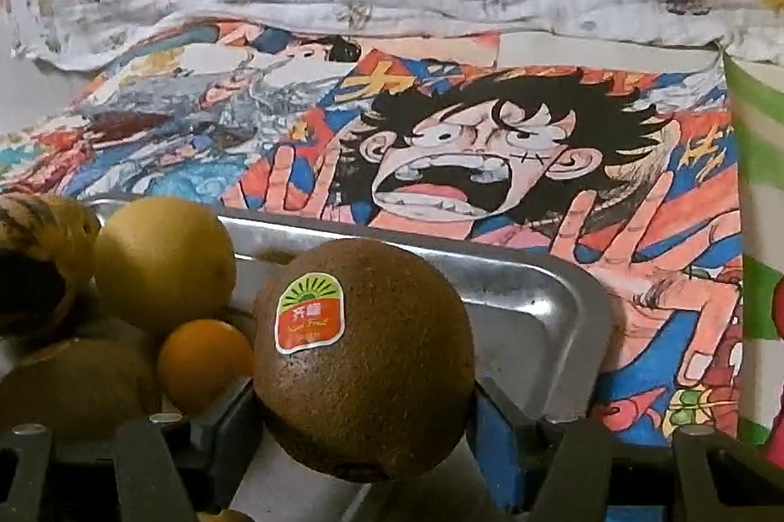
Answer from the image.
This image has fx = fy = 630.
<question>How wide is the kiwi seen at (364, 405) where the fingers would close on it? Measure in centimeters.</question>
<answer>4.8 cm wide.</answer>
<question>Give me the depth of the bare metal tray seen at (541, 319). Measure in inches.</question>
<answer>8.5 in.</answer>
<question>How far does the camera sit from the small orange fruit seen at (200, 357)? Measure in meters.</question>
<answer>That's 0.195 m.</answer>
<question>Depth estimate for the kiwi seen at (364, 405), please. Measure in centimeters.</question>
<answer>Depth: 12.4 cm.</answer>
